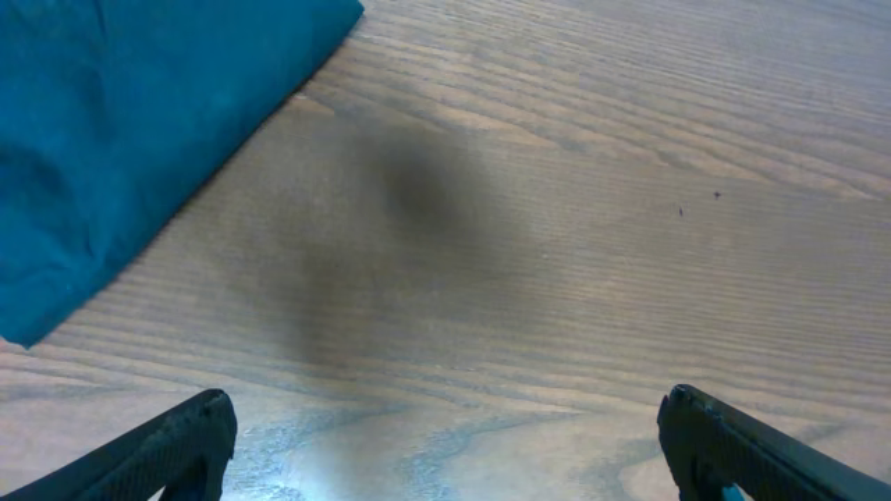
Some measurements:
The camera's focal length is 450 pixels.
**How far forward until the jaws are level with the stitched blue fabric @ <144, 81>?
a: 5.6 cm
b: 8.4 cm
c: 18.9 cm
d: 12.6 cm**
c

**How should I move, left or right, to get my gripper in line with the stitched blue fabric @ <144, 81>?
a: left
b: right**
a

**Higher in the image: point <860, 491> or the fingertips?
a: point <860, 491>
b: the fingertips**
b

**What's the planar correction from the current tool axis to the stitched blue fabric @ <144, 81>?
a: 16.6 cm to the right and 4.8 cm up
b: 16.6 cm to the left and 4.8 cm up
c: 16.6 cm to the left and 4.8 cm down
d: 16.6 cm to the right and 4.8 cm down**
b

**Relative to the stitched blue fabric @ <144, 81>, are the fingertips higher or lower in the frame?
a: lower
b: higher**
a

